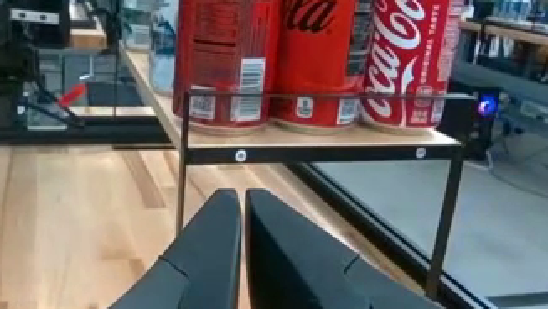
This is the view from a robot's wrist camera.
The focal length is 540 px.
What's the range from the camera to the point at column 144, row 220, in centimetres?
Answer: 54.3 cm
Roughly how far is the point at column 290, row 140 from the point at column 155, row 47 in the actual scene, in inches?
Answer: 5.8 in
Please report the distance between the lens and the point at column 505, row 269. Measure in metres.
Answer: 2.208 m
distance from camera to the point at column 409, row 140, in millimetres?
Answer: 405 mm
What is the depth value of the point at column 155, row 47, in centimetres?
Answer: 43.3 cm
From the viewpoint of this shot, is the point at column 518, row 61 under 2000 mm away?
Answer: nope
